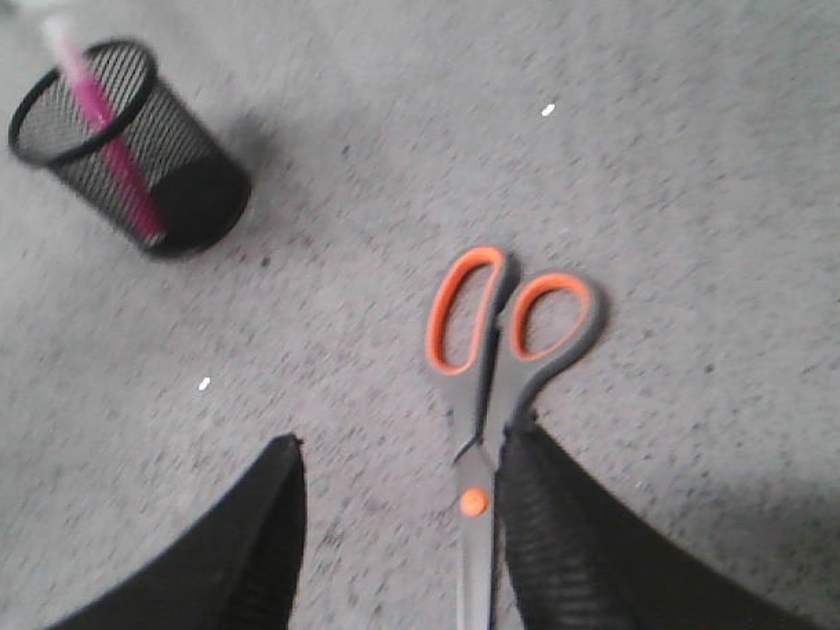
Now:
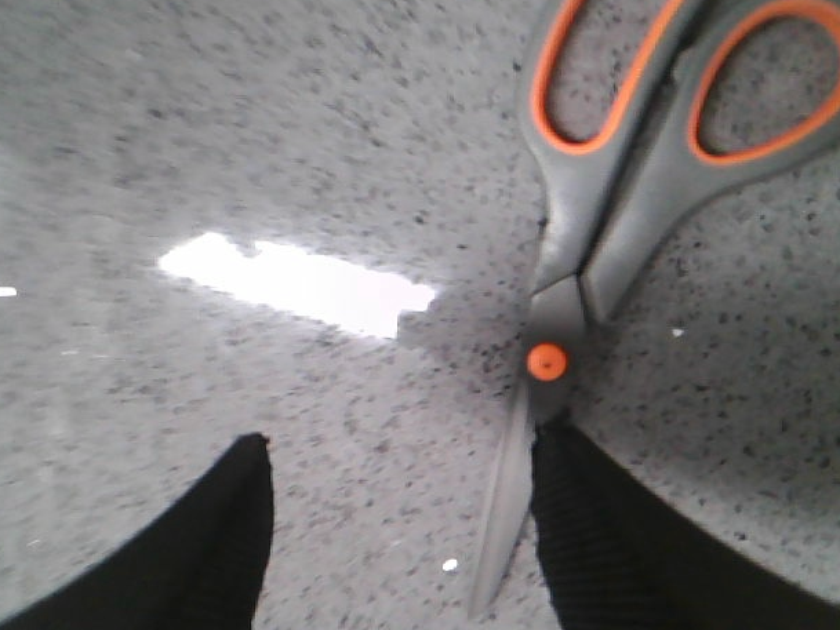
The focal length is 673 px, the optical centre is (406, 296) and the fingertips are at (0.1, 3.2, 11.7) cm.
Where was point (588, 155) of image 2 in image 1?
[465, 371]
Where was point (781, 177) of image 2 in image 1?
[579, 364]
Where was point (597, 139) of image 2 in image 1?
[468, 361]
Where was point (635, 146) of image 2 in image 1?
[490, 362]
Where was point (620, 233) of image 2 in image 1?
[494, 410]
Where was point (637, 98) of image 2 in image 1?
[483, 338]
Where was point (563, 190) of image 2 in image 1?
[456, 394]
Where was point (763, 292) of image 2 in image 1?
[596, 430]
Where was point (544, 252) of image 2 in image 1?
[455, 433]
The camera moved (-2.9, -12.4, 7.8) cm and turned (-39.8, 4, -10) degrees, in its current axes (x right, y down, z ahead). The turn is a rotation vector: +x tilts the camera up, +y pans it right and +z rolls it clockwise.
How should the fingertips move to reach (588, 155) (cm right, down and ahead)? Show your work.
In image 1: (465, 371)
Lens distortion: small
Without the rotation = (465, 371) rotated by (39.8, -4, 10) degrees = (454, -138)
Parallax in y = -138 - 155 = -293 px
Pixels from centre = -138 - 296 = -434 px
Depth = (focal length * move down - pixels from centre * move ahead) / parallax = (673 * (-12.4) - (-434) * 7.8) / (-293) = (-8345.2 - (-3385.2)) / (-293) = -4960 / (-293) = 16.9 cm
Right of the camera = (x - centre x) * depth / focal length = (588 - 406) * 16.9 / 673 = 4.6 cm
Down from the camera = (y - centre y) * depth / focal length = (155 - 296) * 16.9 / 673 = -3.5 cm
From the fingertips = (right, down, depth) - fingertips = (4.6, -3.5, 16.9) - (0.1, 3.2, 11.7) = (4.5, -6.7, 5.2) cm
Would closing now pinch that exact spot? no
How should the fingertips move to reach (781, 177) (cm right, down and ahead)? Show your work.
In image 1: (579, 364)
Lens distortion: small
Without the rotation = (579, 364) rotated by (39.8, -4, 10) degrees = (584, -118)
Parallax in y = -118 - 177 = -295 px
Pixels from centre = -118 - 296 = -414 px
Depth = (focal length * move down - pixels from centre * move ahead) / parallax = (673 * (-12.4) - (-414) * 7.8) / (-295) = (-8345.2 - (-3229.2)) / (-295) = -5116 / (-295) = 17.3 cm
Right of the camera = (x - centre x) * depth / focal length = (781 - 406) * 17.3 / 673 = 9.6 cm
Down from the camera = (y - centre y) * depth / focal length = (177 - 296) * 17.3 / 673 = -3.1 cm
From the fingertips = (right, down, depth) - fingertips = (9.6, -3.1, 17.3) - (0.1, 3.2, 11.7) = (9.5, -6.3, 5.6) cm
Would closing now pinch that exact spot? no
